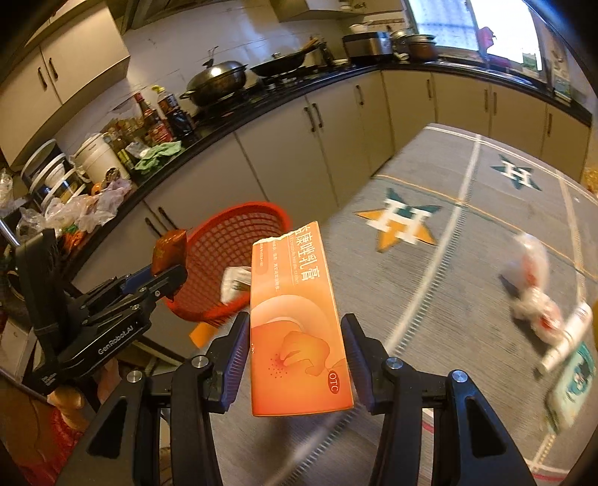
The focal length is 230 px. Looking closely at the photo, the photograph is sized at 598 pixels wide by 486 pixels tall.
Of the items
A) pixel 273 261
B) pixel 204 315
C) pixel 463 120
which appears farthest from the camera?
pixel 463 120

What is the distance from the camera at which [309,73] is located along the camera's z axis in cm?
110.7

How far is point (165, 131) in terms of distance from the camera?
671mm

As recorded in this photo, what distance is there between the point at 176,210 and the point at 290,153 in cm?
52.8

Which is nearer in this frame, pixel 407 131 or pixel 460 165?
pixel 460 165

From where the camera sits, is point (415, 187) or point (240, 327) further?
point (415, 187)

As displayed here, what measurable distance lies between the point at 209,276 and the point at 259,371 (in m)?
0.33

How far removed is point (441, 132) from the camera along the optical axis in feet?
1.15

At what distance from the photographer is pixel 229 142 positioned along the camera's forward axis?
2.336 feet

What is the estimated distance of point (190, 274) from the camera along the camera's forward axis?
352 millimetres

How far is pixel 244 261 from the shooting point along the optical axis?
1.386 ft

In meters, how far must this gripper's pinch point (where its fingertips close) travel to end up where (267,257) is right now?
0.04

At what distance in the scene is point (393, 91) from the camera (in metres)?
1.09

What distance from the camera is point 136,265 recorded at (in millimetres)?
649

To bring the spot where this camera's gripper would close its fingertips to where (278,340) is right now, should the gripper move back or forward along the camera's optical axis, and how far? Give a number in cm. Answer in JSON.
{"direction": "back", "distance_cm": 2.8}

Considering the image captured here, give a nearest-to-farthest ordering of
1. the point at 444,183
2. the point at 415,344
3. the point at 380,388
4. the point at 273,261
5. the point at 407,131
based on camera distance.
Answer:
the point at 380,388 → the point at 273,261 → the point at 415,344 → the point at 444,183 → the point at 407,131

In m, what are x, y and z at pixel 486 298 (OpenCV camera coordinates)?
(0.179, 0.038, 0.156)

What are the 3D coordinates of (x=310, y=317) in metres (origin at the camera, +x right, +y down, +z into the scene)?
(0.007, 0.027, 0.103)

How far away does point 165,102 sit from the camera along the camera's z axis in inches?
24.99

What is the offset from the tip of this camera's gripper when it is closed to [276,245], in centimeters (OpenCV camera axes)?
(-1.2, -4.4, 0.6)

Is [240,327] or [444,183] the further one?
[444,183]

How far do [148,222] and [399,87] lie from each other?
61.32 inches

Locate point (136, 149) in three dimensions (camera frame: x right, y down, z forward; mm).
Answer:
(-613, -420, 658)

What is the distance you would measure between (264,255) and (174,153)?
734mm

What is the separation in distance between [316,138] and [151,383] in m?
1.10

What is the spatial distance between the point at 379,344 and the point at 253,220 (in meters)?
0.32

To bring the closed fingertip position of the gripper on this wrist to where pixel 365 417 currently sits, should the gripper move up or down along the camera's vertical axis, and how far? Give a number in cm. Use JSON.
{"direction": "down", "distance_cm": 8.4}
